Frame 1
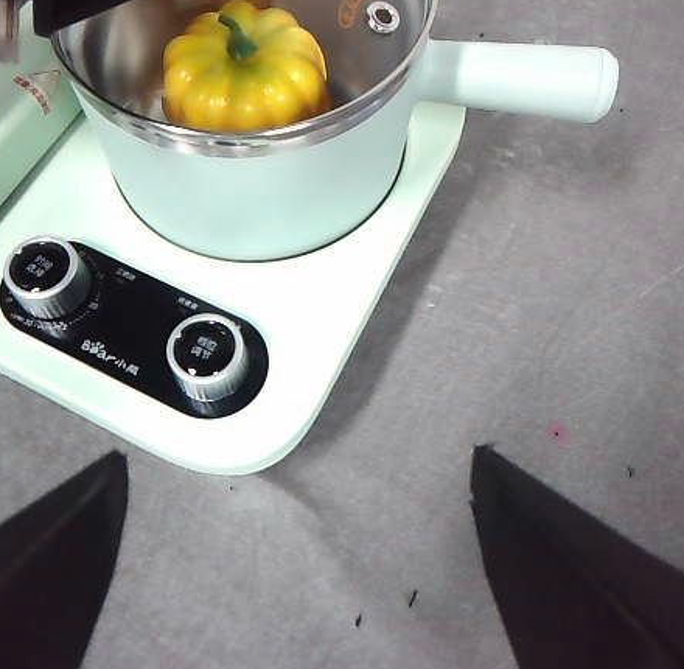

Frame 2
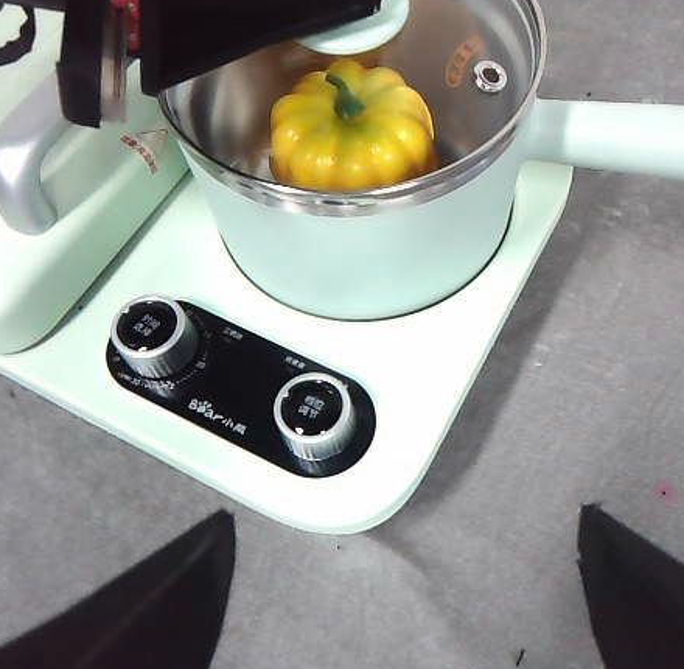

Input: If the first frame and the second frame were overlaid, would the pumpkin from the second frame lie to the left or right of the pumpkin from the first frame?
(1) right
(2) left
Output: 1
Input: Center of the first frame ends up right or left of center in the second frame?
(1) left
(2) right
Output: 2
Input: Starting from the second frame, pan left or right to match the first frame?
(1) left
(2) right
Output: 2
